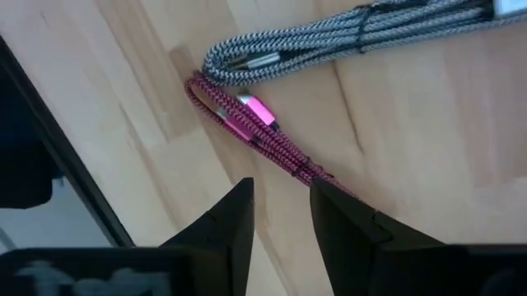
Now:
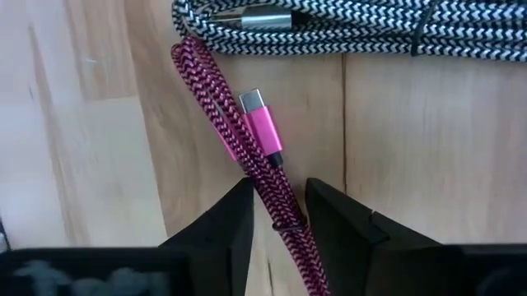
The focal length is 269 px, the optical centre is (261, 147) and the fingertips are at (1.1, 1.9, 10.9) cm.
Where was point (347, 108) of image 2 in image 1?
[345, 92]
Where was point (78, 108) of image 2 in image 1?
[164, 147]
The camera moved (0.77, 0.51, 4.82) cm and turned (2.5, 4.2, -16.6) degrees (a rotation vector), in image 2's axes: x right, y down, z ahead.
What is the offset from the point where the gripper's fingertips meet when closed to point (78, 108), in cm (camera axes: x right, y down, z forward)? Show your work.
Same point in image 1: (164, 147)
Lens distortion: small
Corrected for the turn = (164, 147) rotated by (-2.5, -4.2, 16.6) degrees = (144, 127)
Shift in x = 144 - 78 = 66 px
Pixels from centre = 144 - 261 = -117 px
Depth = (focal length * move right - pixels from centre * move ahead) / shift = (269 * 0.77 - (-117) * 4.82) / 66 = (207.13 - (-563.94)) / 66 = 771.07 / 66 = 11.7 cm
Right of the camera = (x - centre x) * depth / focal length = (78 - 261) * 11.7 / 269 = -8.0 cm
Down from the camera = (y - centre y) * depth / focal length = (108 - 147) * 11.7 / 269 = -1.7 cm
From the fingertips = (right, down, depth) - fingertips = (-8.0, -1.7, 11.7) - (1.1, 1.9, 10.9) = (-9.1, -3.6, 0.8) cm
Between the fingers? no
